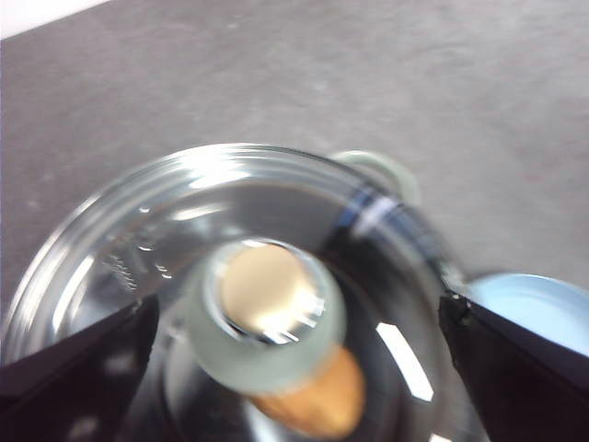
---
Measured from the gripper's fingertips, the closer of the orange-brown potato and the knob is the knob.
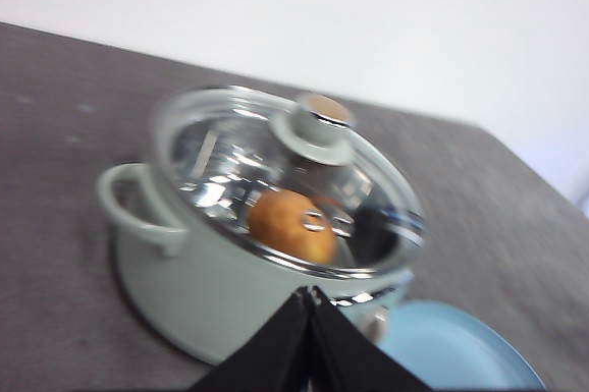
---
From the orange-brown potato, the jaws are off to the right as seen in the photo.
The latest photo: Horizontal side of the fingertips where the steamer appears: left
